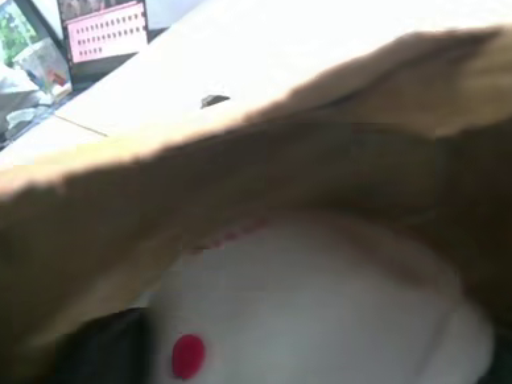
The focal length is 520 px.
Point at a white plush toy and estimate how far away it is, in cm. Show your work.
Location: (317, 339)
Edges: (153, 367), (486, 367)
Size in pixels = 486 - 153 = 333 px
Real size ≈ 5.6 cm
Depth = focal length × real size / size in pixels = 520 × 5.6 / 333 = 8.7 cm
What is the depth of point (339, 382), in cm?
8.3
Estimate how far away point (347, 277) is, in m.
0.09
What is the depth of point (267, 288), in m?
0.09
